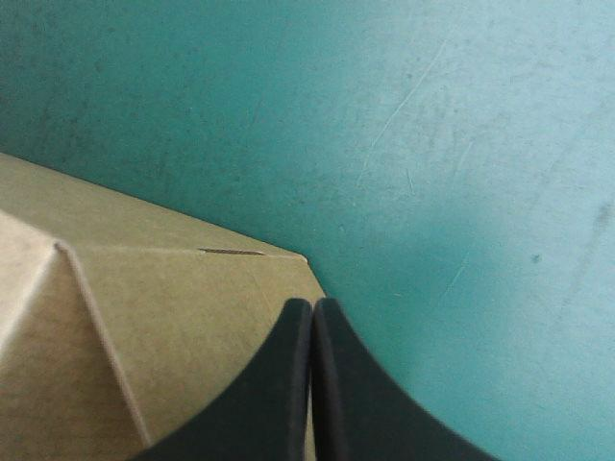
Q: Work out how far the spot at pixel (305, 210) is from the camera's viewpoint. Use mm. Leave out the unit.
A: 278
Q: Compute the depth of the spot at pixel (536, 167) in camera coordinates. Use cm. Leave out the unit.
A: 24.1
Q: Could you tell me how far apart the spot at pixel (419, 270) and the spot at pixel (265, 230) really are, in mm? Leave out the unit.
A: 92
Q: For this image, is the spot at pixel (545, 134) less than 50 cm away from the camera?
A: Yes.
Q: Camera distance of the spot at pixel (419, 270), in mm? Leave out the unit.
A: 260
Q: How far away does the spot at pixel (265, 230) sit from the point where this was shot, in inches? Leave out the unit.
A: 11.2
